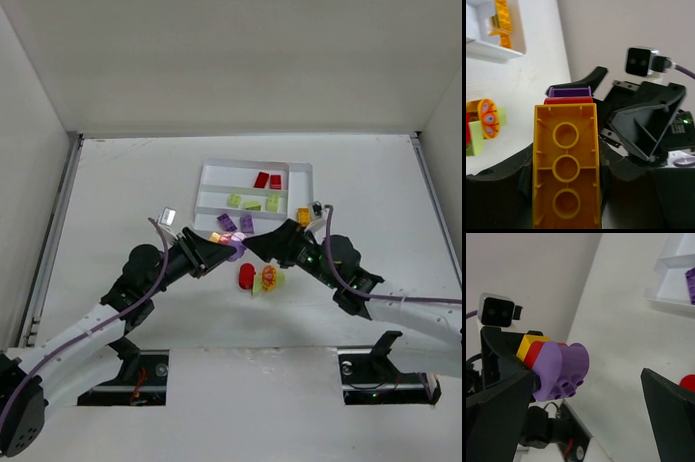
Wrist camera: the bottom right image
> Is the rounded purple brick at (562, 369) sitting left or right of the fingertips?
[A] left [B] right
A
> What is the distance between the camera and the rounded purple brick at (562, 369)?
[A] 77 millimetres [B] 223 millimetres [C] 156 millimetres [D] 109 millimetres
C
